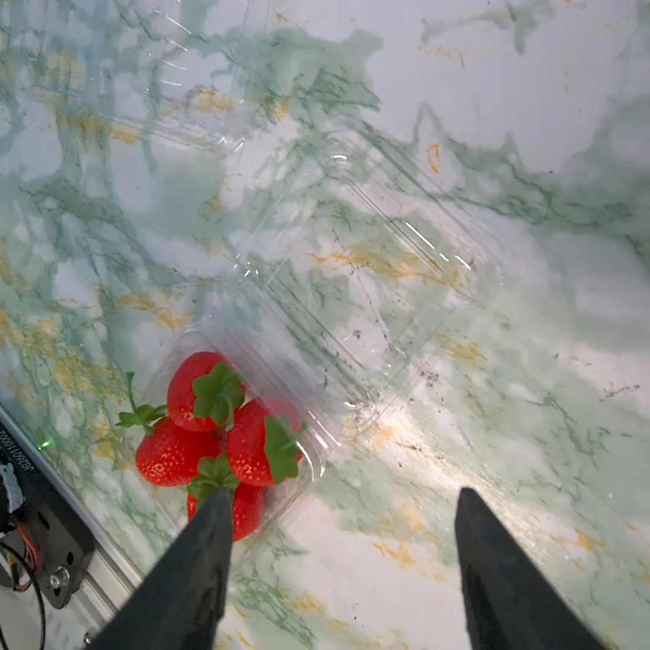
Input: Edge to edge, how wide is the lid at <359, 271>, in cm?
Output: around 13.6 cm
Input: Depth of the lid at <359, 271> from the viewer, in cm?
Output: around 19.4 cm
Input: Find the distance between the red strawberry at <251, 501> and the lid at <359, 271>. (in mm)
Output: around 128 mm
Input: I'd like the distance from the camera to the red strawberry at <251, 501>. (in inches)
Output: around 8.4 in
